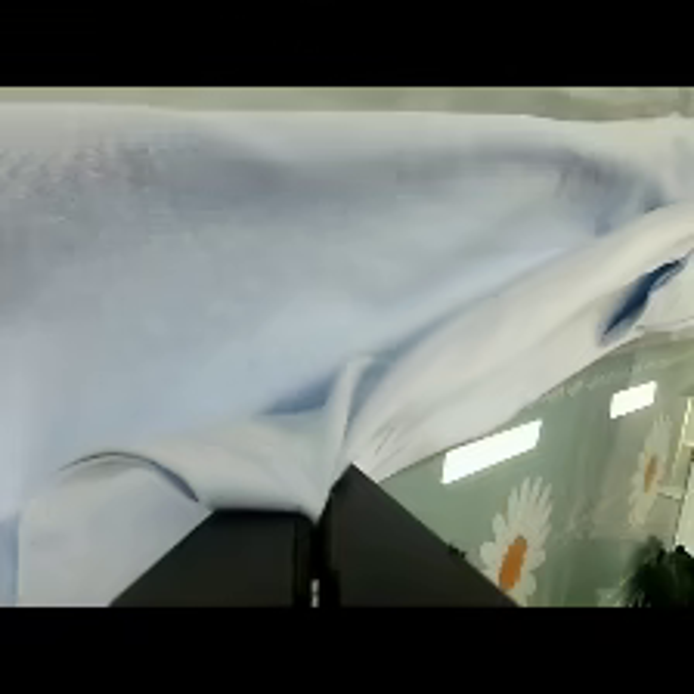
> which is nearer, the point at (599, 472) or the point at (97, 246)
The point at (97, 246)
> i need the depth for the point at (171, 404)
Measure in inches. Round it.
Approx. 9 inches
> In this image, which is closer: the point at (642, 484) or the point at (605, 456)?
The point at (605, 456)
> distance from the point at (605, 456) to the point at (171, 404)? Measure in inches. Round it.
Approx. 19 inches
